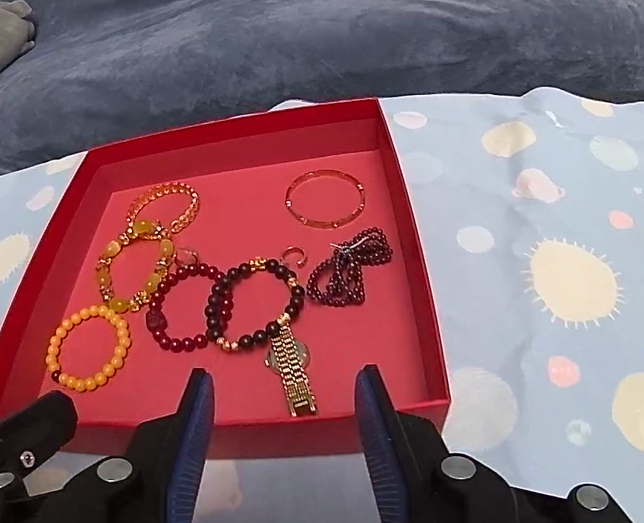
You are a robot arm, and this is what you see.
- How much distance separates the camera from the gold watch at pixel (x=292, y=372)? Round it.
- Looks like 23 centimetres.
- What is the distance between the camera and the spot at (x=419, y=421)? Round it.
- Maybe 9 centimetres.
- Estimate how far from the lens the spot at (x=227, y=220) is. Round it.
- Roughly 33 centimetres.
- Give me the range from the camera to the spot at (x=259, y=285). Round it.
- It's about 28 centimetres away.
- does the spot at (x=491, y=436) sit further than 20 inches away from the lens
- No.
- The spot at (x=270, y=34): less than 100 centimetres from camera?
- Yes.
